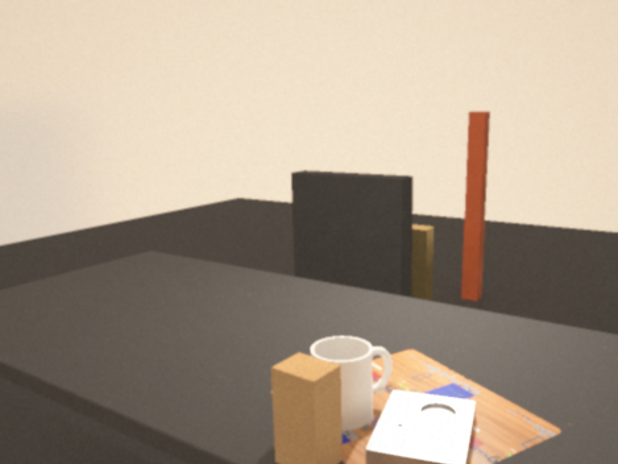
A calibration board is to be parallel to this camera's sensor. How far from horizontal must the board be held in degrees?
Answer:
78°
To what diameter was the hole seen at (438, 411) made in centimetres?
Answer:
4cm
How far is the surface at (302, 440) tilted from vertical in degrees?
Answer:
0°
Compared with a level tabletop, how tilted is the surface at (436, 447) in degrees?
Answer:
0°
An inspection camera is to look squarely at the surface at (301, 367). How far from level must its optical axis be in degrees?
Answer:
90°
